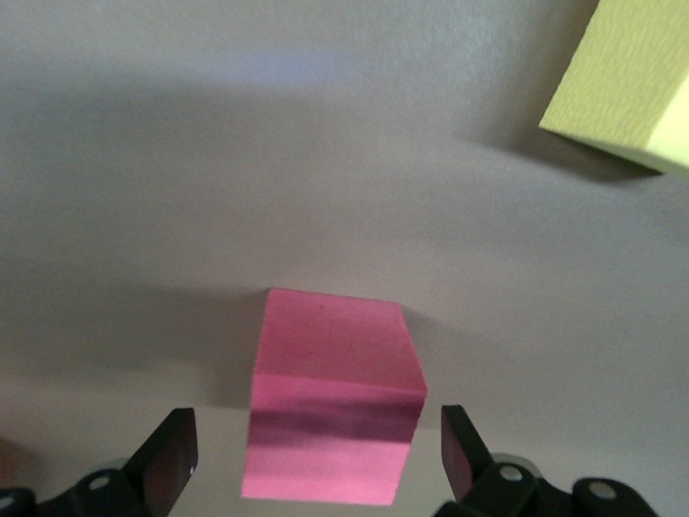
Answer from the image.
If you measured straight from point <33, 327> to the red cube located at <328, 393> with a ruler, what would you get?
a: 148 mm
b: 278 mm
Answer:
a
closest to cam between point <632, 447> and the red cube located at <328, 393>?
a: point <632, 447>
b: the red cube located at <328, 393>
Answer:
b
Assess if point <52, 231> is at a larger distance from the camera than point <477, 333>.
a: Yes
b: No
Answer:
b
Which of the two, point <33, 327> or point <633, 397>, is further from the camera?
a: point <633, 397>
b: point <33, 327>
Answer:
a
Depth estimate for point <39, 209>, please.
a: 168 mm
b: 91 mm
c: 49 mm
d: 27 mm
Answer:
a
Is the camera more than 100 mm away from point <65, 141>?
a: Yes
b: No
Answer:
a
Point <632, 447> to point <633, 397>, how far?
a: 38 mm
b: 27 mm
Answer:
a
